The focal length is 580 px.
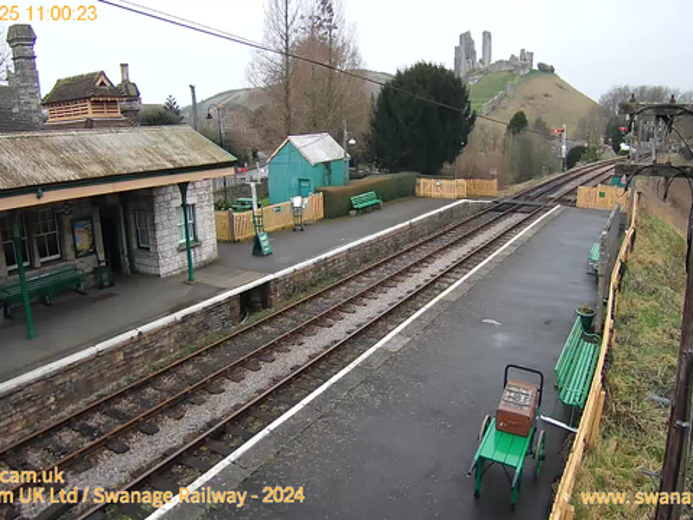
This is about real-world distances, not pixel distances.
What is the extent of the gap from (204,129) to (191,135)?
32973mm

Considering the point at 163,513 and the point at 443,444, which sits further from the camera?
the point at 443,444

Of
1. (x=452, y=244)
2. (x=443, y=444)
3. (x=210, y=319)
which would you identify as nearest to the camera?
(x=443, y=444)

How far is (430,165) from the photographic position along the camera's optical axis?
34.1 meters

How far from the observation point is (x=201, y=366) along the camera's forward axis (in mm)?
11320

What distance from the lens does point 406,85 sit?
109 ft

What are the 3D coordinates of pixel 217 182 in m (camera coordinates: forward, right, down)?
(39.31, -8.58, -5.16)

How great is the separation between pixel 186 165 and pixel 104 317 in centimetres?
422

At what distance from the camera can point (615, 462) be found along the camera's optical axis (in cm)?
684

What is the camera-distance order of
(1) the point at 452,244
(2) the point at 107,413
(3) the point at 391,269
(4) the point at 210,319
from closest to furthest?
(2) the point at 107,413
(4) the point at 210,319
(3) the point at 391,269
(1) the point at 452,244

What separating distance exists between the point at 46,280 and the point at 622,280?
13579 mm

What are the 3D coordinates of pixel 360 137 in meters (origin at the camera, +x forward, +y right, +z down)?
(40.32, 0.98, -8.47)

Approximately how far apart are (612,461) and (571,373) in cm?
188

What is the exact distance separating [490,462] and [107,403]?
6427 mm

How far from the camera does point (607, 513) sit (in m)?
5.91

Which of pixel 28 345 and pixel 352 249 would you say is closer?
pixel 28 345

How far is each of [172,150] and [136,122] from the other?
701 centimetres

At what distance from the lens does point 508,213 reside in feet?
91.9

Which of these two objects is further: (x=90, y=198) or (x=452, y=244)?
(x=452, y=244)

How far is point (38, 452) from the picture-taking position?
8694mm

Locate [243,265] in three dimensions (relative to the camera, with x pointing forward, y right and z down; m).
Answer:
(16.51, -2.88, 0.14)

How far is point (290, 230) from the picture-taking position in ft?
71.5

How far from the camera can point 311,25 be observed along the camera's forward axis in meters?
43.7
